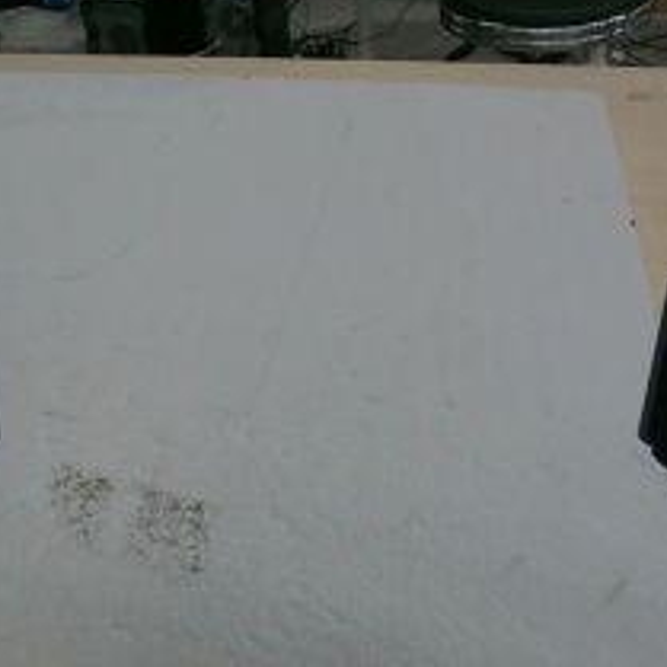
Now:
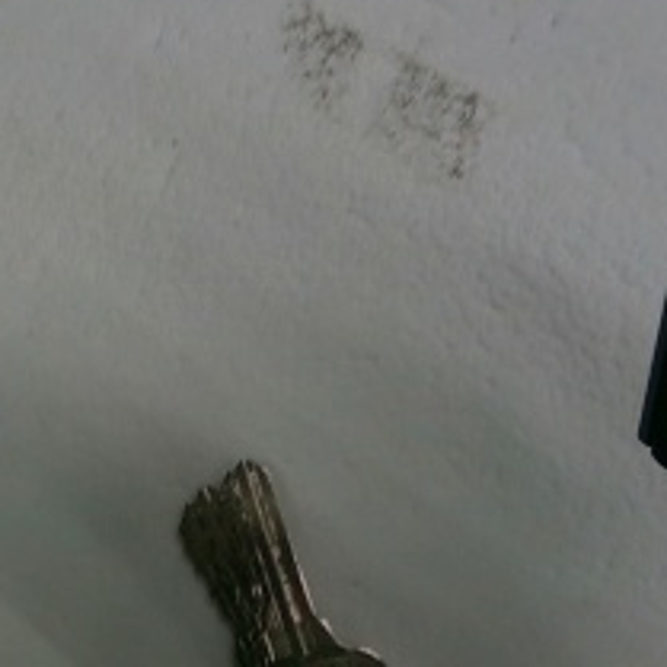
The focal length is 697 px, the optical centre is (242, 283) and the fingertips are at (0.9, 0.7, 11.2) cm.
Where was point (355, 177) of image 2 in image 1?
[117, 595]
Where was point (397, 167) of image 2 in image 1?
[149, 577]
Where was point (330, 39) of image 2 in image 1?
[86, 489]
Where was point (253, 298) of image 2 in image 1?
out of view
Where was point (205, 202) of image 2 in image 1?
out of view
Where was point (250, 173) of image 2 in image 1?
[30, 617]
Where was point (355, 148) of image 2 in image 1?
[114, 570]
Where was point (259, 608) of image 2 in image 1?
out of view
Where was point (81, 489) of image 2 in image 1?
out of view
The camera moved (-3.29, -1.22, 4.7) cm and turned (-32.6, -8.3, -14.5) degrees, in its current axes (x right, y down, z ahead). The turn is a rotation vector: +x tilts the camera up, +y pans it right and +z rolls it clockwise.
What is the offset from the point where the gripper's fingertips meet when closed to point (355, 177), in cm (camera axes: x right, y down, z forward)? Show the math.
Match in image 1: (117, 595)
Lens distortion: small
Without the rotation = (117, 595) rotated by (32.6, 8.3, 14.5) degrees = (207, 156)
Disparity in x = 207 − 355 = -148 px
Pixels from centre = 207 − 242 = -35 px
Depth = (focal length × move right − pixels from centre × move ahead) ÷ disparity = (697 × (-3.29) − (-35) × 4.7) ÷ (-148) = (-2293.13 − (-164.5)) ÷ (-148) = -2128.63 ÷ (-148) = 14.4 cm
Right of the camera = (x − centre x) × depth ÷ focal length = (355 − 242) × 14.4 ÷ 697 = 2.3 cm
Down from the camera = (y − centre y) × depth ÷ focal length = (177 − 283) × 14.4 ÷ 697 = -2.2 cm
From the fingertips = (right, down, depth) − fingertips = (2.3, -2.2, 14.4) − (0.9, 0.7, 11.2) = (1.4, -2.9, 3.2) cm
Between the fingers? no
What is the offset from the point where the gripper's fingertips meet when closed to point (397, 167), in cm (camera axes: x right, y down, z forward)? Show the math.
Match in image 1: (149, 577)
Lens distortion: small
Without the rotation = (149, 577) rotated by (32.6, 8.3, 14.5) degrees = (238, 148)
Disparity in x = 238 − 397 = -159 px
Pixels from centre = 238 − 242 = -4 px
Depth = (focal length × move right − pixels from centre × move ahead) ÷ disparity = (697 × (-3.29) − (-4) × 4.7) ÷ (-159) = (-2293.13 − (-18.8)) ÷ (-159) = -2274.33 ÷ (-159) = 14.3 cm
Right of the camera = (x − centre x) × depth ÷ focal length = (397 − 242) × 14.3 ÷ 697 = 3.2 cm
Down from the camera = (y − centre y) × depth ÷ focal length = (167 − 283) × 14.3 ÷ 697 = -2.4 cm
From the fingertips = (right, down, depth) − fingertips = (3.2, -2.4, 14.3) − (0.9, 0.7, 11.2) = (2.3, -3.1, 3.1) cm
Between the fingers? no
